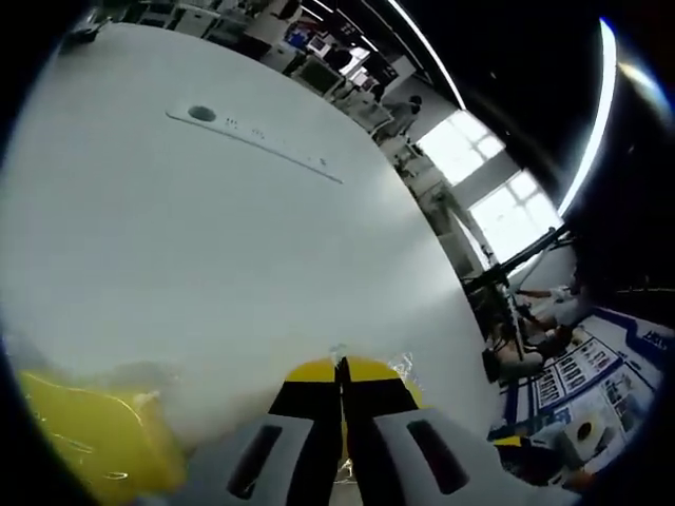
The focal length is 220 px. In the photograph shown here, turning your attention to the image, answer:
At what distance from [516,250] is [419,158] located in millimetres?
2738

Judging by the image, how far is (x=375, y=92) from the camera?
8.135 feet

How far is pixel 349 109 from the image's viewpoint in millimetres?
2452

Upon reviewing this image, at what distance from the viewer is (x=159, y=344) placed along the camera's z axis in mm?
85

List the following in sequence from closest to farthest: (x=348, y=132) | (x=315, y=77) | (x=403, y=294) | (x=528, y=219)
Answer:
(x=403, y=294), (x=348, y=132), (x=315, y=77), (x=528, y=219)

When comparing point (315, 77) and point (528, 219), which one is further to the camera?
point (528, 219)

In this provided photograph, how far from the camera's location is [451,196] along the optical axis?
4263 mm

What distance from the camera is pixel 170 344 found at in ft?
0.297

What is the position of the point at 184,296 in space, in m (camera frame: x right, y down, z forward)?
(-0.098, 0.027, 0.112)

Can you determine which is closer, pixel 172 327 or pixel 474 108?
pixel 172 327

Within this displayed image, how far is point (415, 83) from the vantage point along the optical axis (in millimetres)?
4833

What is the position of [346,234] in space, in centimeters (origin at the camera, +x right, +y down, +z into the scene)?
(0.6, -2.5, 28.8)

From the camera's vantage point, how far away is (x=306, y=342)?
0.160 metres

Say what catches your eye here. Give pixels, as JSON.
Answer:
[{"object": "yellow block", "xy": [84, 443]}]

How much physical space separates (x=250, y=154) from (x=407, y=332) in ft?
0.971

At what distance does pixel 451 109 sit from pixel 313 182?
6.061 meters

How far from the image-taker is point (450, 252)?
8.434 feet

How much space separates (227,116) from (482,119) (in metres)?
5.751
